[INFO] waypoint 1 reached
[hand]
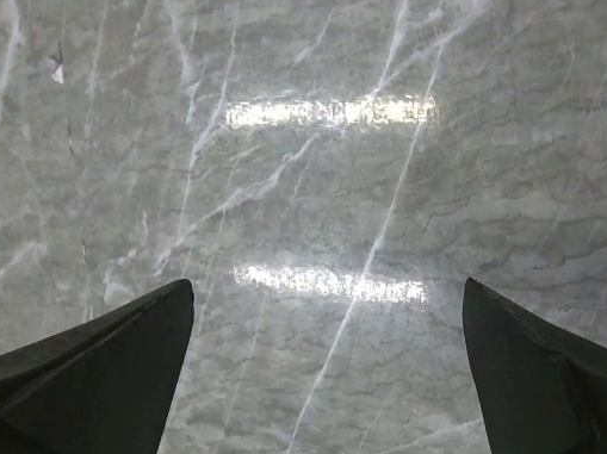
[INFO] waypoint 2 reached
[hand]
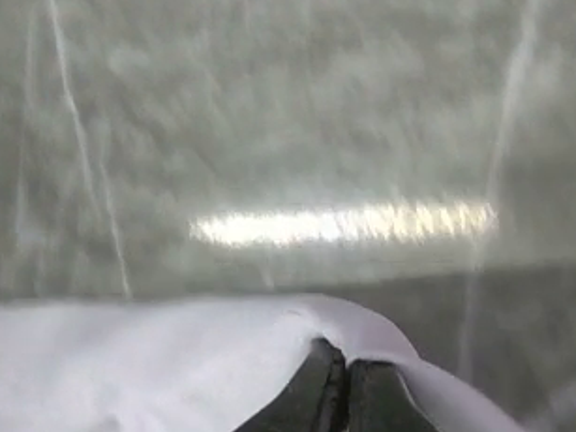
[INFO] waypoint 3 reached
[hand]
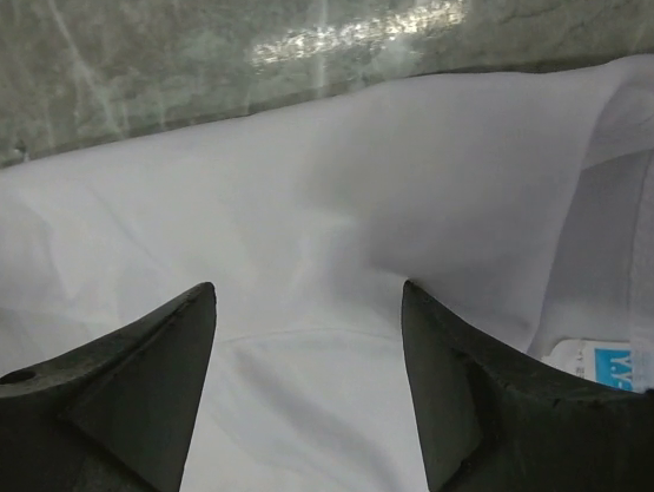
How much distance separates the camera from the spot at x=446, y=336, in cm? 9.7 centimeters
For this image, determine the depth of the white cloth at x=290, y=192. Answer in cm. 18.2 centimeters
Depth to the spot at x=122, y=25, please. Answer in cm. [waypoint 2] 30.0 centimeters
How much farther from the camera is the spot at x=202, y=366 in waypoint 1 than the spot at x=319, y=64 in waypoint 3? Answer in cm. 11.6 centimeters
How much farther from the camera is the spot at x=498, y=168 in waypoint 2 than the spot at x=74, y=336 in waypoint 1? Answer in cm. 13.3 centimeters
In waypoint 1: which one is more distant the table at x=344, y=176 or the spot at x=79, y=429 the table at x=344, y=176
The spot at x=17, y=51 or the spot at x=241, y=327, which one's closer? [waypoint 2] the spot at x=241, y=327
